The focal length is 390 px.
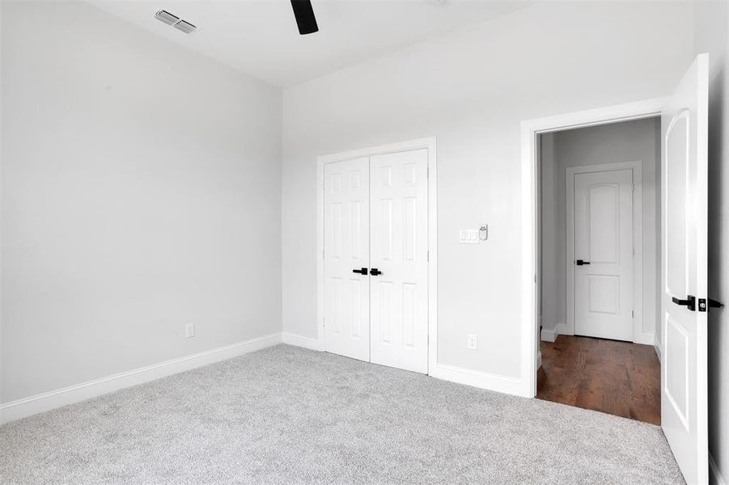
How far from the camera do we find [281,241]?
465cm

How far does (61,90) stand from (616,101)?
12.9 feet

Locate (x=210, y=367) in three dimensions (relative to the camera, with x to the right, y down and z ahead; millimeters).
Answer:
(-1468, 1193, 3750)

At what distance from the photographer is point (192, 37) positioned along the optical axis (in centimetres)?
350

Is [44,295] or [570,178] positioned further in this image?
[570,178]

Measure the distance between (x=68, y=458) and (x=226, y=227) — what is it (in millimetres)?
2309

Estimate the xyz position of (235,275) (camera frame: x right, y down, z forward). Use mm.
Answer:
(-1358, 344, 4121)

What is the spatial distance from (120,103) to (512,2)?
319 centimetres

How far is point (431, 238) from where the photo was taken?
137 inches

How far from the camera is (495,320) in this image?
10.3ft

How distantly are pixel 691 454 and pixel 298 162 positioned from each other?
13.1 ft

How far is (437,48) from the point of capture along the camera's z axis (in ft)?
11.4

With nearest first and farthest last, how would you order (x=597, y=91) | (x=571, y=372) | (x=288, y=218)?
1. (x=597, y=91)
2. (x=571, y=372)
3. (x=288, y=218)

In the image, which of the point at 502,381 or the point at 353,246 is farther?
the point at 353,246

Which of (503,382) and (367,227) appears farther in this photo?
(367,227)

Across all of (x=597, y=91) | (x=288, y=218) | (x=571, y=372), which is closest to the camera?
(x=597, y=91)

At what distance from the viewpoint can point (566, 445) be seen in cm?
229

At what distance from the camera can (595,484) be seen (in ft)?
6.31

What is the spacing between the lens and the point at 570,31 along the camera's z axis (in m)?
2.83

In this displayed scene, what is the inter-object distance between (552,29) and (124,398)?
425 cm

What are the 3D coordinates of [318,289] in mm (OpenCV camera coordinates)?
(-507, 521, 4320)

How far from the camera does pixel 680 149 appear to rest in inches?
80.6

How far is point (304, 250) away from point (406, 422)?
2.37 meters
